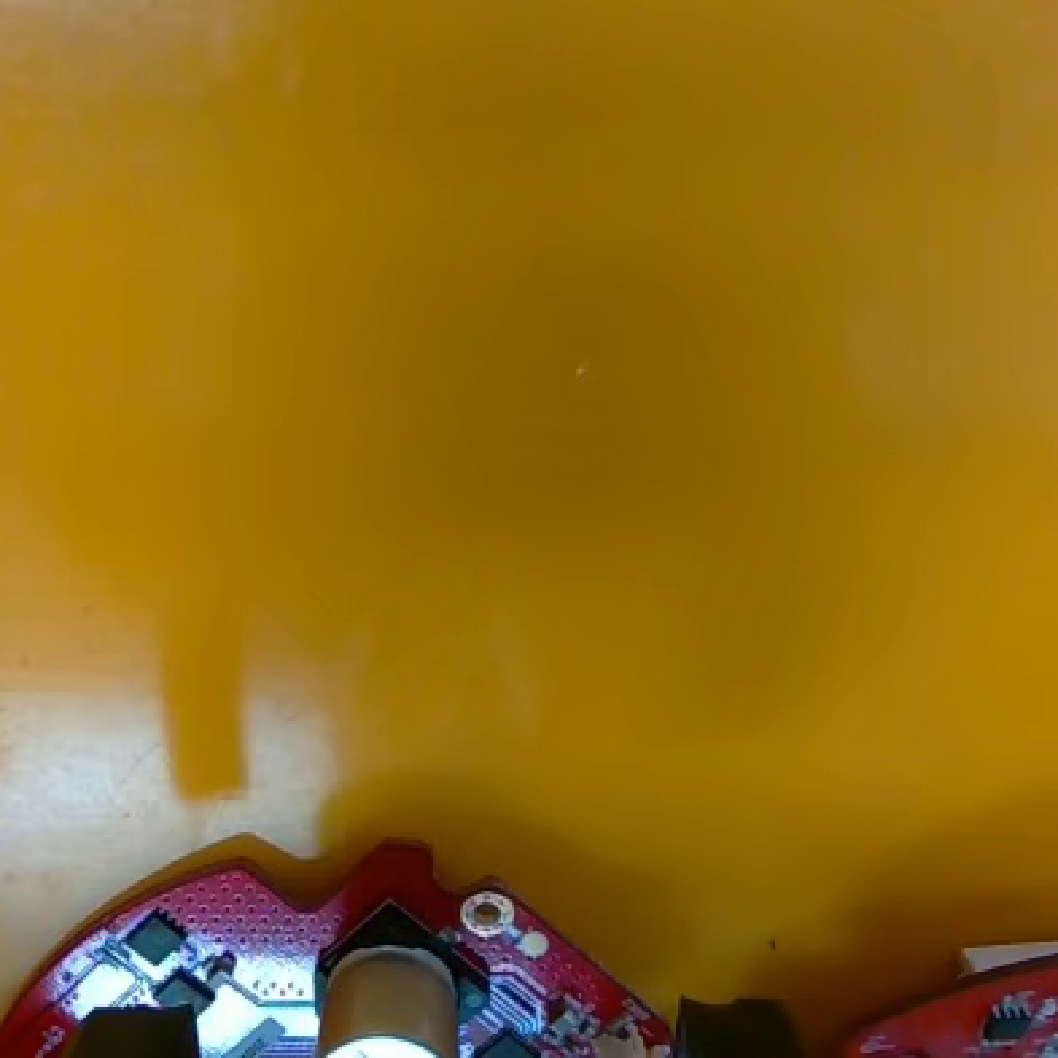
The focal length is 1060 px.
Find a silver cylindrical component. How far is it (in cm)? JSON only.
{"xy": [389, 1037], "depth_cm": 11.0}
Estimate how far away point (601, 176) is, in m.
0.10
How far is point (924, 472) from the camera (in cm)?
11.3
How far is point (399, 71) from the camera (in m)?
0.09
